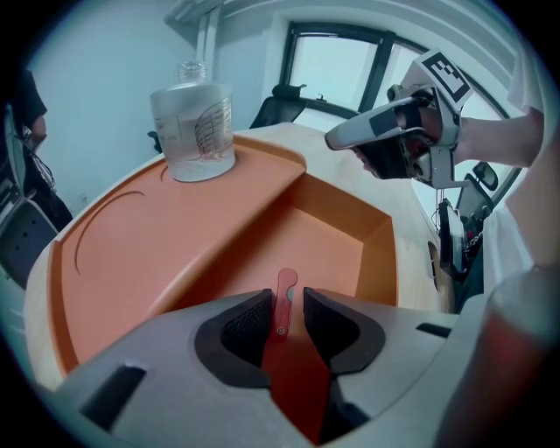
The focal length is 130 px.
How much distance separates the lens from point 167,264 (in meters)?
0.054

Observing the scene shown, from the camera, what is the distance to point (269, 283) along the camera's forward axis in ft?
0.384

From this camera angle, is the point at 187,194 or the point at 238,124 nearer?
the point at 187,194

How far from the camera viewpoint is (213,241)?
68 millimetres

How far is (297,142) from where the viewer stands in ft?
1.440

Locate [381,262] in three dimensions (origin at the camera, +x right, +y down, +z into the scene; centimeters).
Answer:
(9.6, 3.8, 10.9)

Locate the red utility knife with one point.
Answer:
[284,293]

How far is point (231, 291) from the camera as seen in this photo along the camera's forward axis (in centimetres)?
10.5

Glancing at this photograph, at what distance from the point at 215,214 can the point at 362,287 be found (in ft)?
0.495

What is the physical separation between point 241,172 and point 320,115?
4.977 feet

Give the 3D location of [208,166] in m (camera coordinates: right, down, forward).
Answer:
(-0.060, -0.047, 0.094)

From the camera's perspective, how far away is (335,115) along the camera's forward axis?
3.378ft

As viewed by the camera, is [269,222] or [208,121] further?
[269,222]

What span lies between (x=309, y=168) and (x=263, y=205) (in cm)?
25.0

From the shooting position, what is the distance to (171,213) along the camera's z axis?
0.244 feet

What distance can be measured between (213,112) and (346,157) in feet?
1.553

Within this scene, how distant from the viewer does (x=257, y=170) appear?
0.122 meters

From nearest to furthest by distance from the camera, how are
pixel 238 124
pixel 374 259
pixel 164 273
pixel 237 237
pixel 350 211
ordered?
pixel 164 273
pixel 237 237
pixel 374 259
pixel 350 211
pixel 238 124
